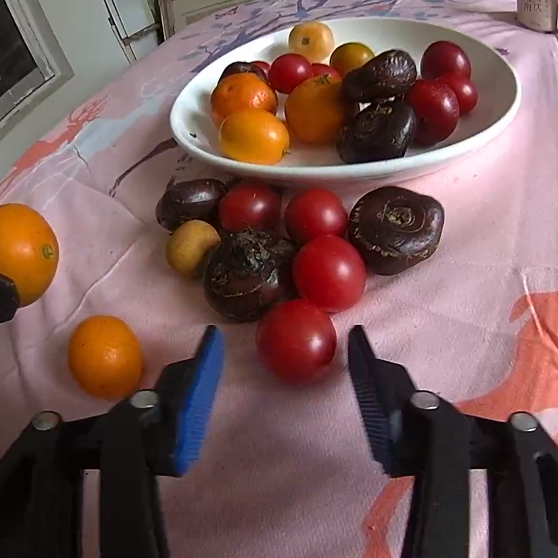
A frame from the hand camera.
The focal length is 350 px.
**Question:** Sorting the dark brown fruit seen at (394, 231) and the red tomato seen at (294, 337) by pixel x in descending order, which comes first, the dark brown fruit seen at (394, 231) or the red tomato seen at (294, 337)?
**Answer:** the dark brown fruit

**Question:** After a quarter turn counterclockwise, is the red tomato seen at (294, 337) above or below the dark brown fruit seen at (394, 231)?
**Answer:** below

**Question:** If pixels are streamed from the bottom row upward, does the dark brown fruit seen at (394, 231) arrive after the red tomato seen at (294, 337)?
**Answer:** yes

